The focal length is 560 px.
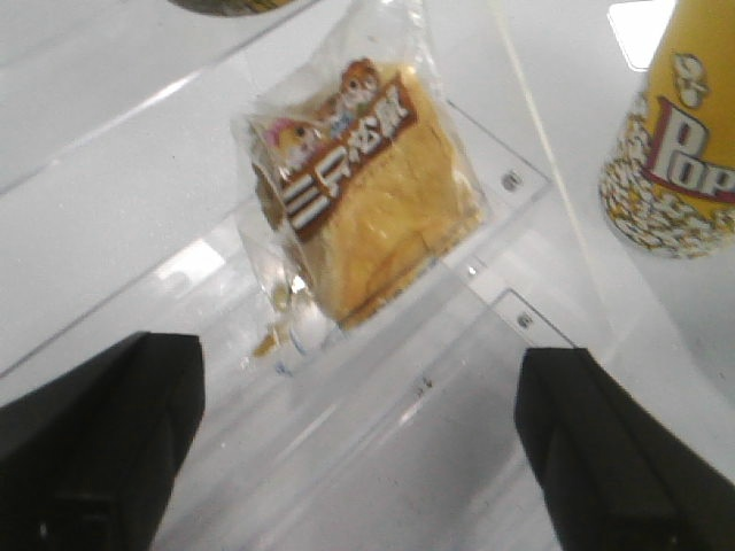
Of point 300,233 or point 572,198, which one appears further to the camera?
point 572,198

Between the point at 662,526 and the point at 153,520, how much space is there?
6.8cm

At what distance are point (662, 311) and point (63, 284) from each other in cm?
36.1

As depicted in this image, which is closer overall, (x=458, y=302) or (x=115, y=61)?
(x=458, y=302)

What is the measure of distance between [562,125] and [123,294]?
31.6cm

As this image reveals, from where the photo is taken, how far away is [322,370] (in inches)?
12.61

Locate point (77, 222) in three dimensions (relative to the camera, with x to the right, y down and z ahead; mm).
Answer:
(-189, -18, 368)

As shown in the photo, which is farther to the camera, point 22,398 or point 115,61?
point 115,61

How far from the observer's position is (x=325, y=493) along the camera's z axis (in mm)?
288

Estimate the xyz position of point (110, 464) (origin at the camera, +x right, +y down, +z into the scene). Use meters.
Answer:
(-0.033, 0.027, 0.073)

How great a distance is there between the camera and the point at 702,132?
26.7cm

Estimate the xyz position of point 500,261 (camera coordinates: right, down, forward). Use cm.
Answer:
(8.3, 0.7, 35.4)

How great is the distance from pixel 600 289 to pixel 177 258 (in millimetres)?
262

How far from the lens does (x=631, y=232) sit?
35.3 centimetres

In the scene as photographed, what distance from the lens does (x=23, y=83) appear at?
43.0cm

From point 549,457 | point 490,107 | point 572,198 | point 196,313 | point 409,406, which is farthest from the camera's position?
point 490,107

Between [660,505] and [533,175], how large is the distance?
338 mm

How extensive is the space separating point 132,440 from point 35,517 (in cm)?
1.5

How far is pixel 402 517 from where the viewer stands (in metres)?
0.28

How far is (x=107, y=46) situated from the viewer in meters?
0.45

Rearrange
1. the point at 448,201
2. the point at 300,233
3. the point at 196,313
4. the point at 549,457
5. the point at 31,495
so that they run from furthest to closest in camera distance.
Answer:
the point at 196,313, the point at 448,201, the point at 300,233, the point at 549,457, the point at 31,495

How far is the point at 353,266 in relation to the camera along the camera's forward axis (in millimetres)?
191

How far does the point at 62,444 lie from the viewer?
0.07 m
